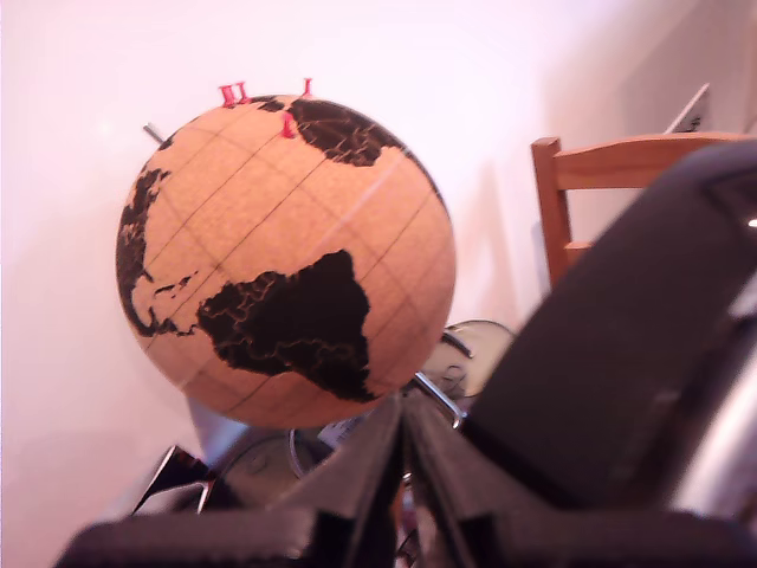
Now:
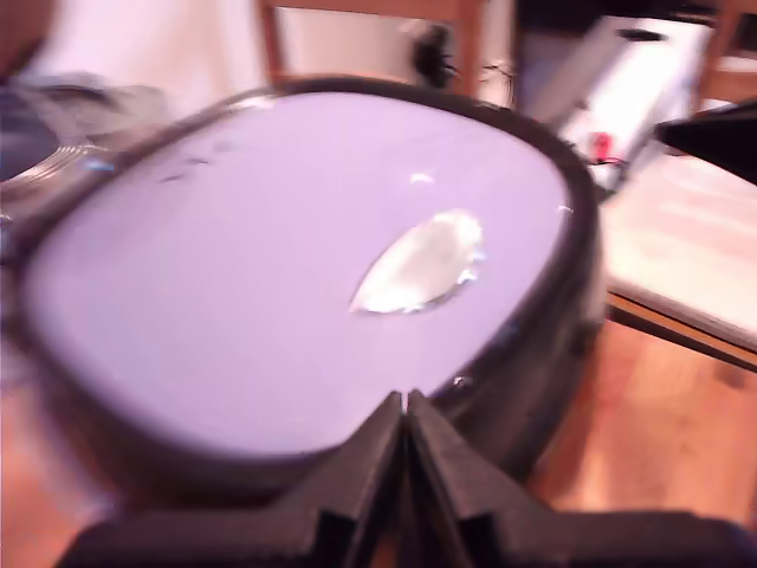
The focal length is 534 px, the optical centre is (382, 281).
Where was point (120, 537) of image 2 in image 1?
on the gripper
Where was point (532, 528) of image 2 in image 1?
on the gripper
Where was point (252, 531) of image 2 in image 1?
on the gripper
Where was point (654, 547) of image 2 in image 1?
on the gripper
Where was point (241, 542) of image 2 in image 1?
on the gripper
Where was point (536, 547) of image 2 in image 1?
on the gripper
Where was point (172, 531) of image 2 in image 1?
on the gripper
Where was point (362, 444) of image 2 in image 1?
on the gripper
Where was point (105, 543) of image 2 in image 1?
on the gripper
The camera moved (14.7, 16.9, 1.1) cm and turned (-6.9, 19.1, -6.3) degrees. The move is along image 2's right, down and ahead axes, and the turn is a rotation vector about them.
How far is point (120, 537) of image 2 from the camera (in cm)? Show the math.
In image 1: it moves with the camera, so can't triangulate
Depth ~ 5.6 cm
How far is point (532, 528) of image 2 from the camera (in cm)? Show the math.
In image 1: it moves with the camera, so can't triangulate
Depth ~ 5.5 cm
